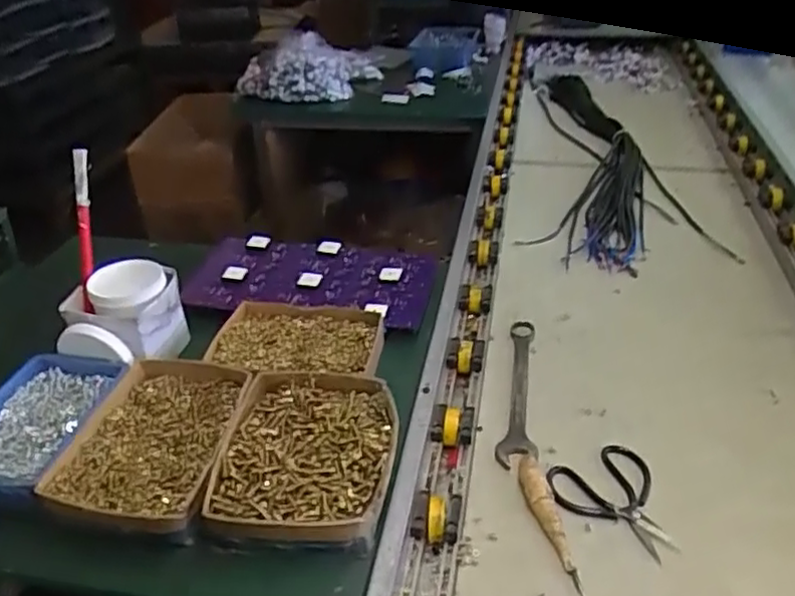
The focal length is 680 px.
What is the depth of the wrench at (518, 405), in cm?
97.2
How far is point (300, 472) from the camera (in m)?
0.708
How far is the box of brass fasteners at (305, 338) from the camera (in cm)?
89.5
